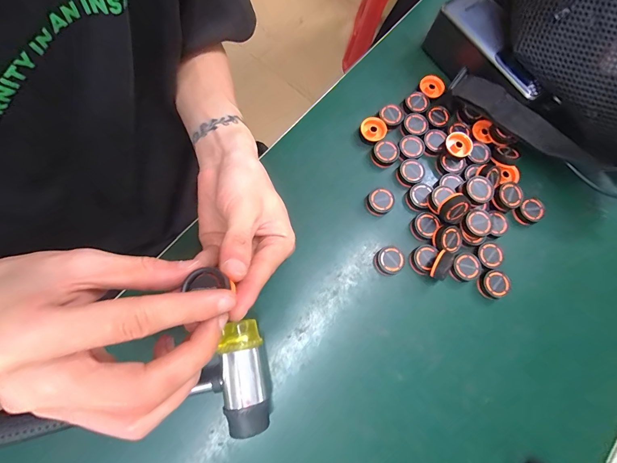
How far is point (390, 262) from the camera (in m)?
0.277
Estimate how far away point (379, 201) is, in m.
0.289
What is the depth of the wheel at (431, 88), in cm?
32.6
